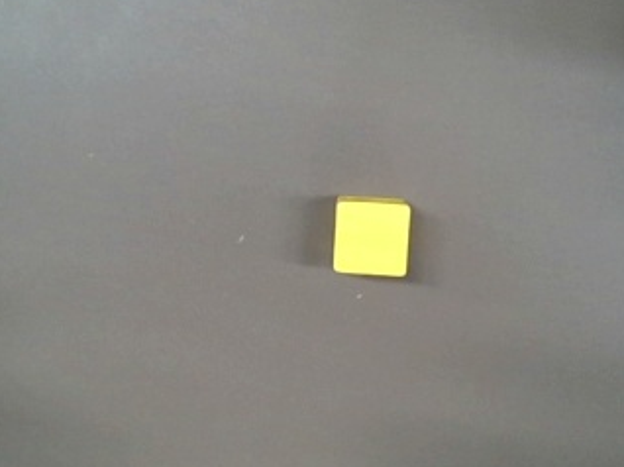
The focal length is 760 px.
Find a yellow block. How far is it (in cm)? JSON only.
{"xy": [373, 224], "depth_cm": 51.7}
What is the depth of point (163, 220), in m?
0.582
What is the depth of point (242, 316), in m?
0.585
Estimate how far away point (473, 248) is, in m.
0.560
